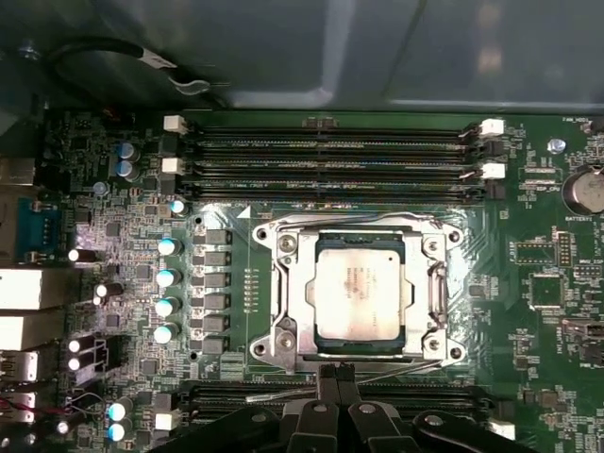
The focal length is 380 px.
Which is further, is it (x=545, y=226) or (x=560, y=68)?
(x=545, y=226)

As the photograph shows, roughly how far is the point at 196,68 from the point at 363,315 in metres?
0.132

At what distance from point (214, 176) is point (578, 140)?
0.183 m

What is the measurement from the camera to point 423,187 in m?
0.184

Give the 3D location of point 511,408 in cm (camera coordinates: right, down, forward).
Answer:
(9.1, 7.5, 15.9)

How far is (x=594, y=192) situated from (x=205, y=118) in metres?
0.194

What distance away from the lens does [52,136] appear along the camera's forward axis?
0.612ft

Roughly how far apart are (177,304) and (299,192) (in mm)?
80

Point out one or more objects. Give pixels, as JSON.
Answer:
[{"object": "thin wire lever", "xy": [293, 395]}, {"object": "open window", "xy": [283, 293]}]

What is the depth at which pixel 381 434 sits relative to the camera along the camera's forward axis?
9.6 cm

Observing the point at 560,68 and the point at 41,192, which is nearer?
the point at 560,68

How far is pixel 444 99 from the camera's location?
177 mm

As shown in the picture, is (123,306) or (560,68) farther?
(123,306)

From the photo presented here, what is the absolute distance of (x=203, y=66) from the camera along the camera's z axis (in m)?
0.158

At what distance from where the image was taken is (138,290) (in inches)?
7.23

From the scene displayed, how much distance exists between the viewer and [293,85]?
0.173m

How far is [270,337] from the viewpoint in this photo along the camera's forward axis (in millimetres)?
179

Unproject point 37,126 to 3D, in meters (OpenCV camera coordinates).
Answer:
(-0.132, -0.054, 0.186)
